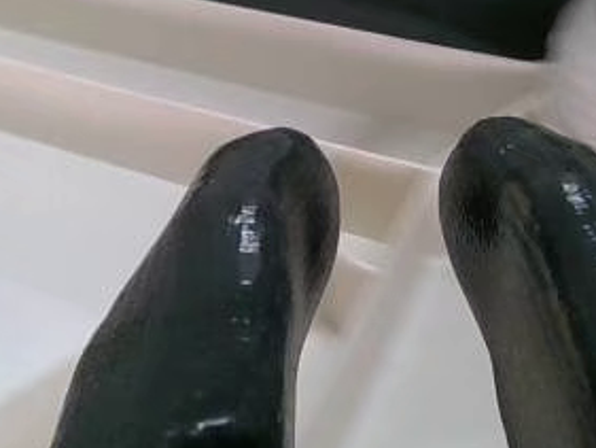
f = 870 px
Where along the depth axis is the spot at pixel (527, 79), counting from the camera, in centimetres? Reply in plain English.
The range from the camera to the spot at pixel (527, 79) is 26.1cm.
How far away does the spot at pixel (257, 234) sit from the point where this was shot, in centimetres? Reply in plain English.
Relative to the camera, the spot at pixel (257, 234) sits at a depth of 7.2cm.
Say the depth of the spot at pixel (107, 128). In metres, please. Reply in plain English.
From the lens, the spot at pixel (107, 128) is about 0.289m away.
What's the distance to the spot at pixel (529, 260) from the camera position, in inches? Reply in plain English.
The spot at pixel (529, 260) sits 2.9in from the camera.
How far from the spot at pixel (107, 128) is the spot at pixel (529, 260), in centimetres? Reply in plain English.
The real-world distance between the spot at pixel (529, 260) and the spot at pixel (107, 128) is approximately 23.3cm.
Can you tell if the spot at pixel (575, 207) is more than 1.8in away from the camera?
yes
